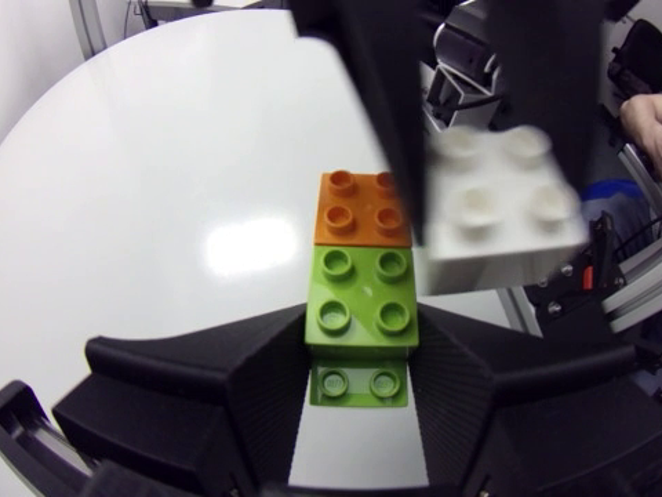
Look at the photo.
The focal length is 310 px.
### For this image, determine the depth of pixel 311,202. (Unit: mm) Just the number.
318

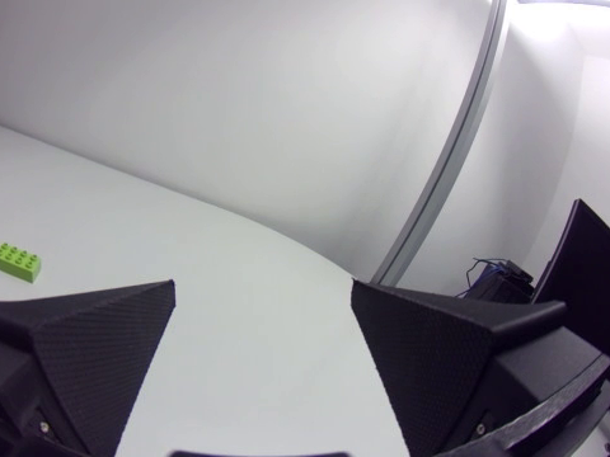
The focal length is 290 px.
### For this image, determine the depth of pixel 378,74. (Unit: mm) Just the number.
745

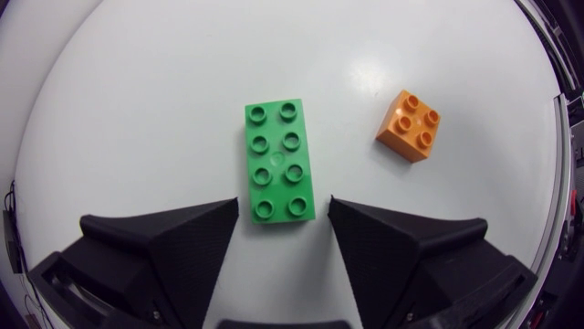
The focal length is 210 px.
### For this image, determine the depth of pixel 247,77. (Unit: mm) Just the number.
138

